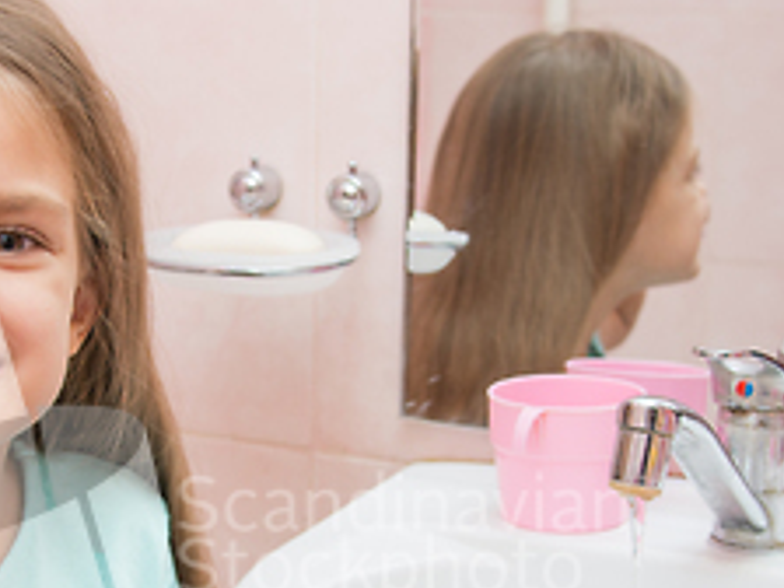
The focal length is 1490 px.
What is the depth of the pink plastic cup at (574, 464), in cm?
100.1
